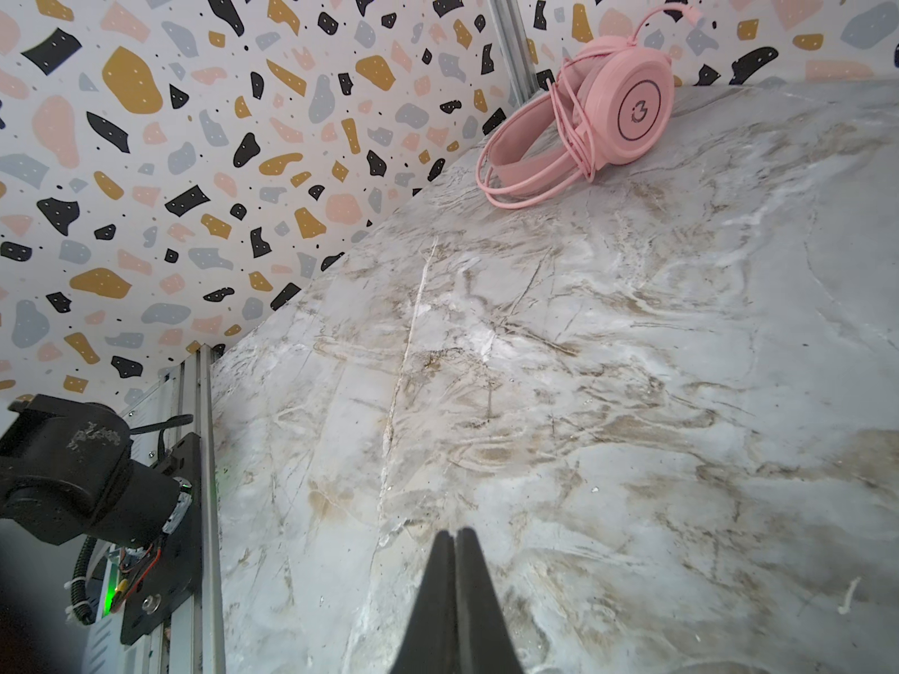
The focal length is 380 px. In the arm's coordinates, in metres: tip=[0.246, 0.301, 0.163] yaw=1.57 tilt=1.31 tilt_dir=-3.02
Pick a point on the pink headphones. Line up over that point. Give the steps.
Pink headphones: at (619, 76)
Going straight down, the gripper lands at: (578, 654)
Offset right in the picture ≈ 0.159 m
Offset up in the picture ≈ 0.389 m
Picture right, in the arm's axes = (cos(yaw), sin(yaw)) = (cos(1.57), sin(1.57)) = (0.001, 1.000)
Picture up, in the arm's axes = (-sin(yaw), cos(yaw)) = (-1.000, 0.001)
Move = offset right × picture right + offset up × picture up = 0.159 × (0.001, 1.000) + 0.389 × (-1.000, 0.001) = (-0.389, 0.159) m
New position = tip + move = (0.246, 0.301) + (-0.389, 0.159) = (-0.143, 0.460) m
Distance to move = √((-0.389)² + 0.159²) = 0.420 m
Lined up before the move (within 0.02 m)? 0.420 ≥ 0.02, so no
